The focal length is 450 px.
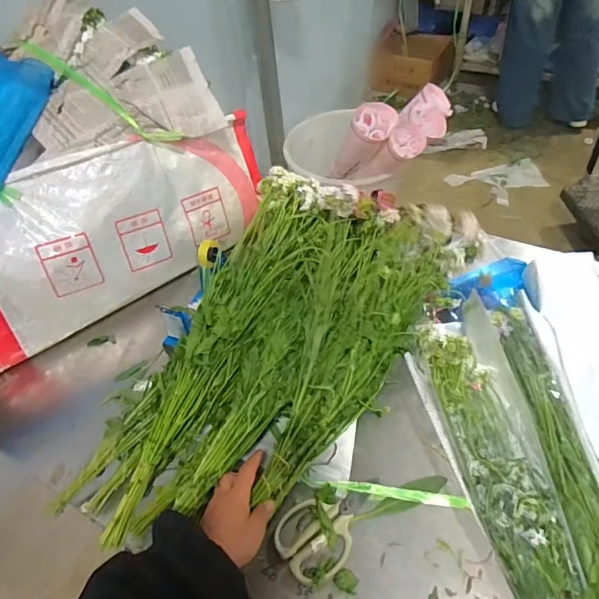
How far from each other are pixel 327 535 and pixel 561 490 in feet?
0.982

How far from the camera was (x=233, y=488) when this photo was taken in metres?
0.524

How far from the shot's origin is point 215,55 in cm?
167.8

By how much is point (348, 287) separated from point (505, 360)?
0.265 meters

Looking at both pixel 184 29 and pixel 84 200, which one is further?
pixel 184 29

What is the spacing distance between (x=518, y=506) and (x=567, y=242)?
187.1 cm

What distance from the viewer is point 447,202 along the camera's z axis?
2335 mm

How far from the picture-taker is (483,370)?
697mm

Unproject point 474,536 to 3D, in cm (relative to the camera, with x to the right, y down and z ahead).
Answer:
(22.5, 30.4, 58.0)

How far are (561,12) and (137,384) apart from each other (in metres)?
2.659

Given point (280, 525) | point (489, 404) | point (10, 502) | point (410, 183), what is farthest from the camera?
point (410, 183)

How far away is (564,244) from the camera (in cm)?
207.2

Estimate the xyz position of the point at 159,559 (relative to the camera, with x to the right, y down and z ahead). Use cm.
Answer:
(-12.9, 24.0, 41.7)

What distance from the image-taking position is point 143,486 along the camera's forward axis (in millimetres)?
550

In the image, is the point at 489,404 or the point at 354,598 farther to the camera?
the point at 489,404

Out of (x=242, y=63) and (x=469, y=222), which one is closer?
(x=469, y=222)

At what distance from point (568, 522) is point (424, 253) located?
1.475ft

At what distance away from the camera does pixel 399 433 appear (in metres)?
0.686

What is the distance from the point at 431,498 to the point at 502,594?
0.419 feet

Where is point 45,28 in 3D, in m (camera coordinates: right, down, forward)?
(-0.485, -0.518, 0.862)

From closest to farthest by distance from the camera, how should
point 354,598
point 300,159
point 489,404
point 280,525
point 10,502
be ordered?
point 354,598
point 280,525
point 489,404
point 10,502
point 300,159

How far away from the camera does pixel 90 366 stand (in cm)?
86.3

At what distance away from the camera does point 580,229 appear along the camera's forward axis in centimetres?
201.0
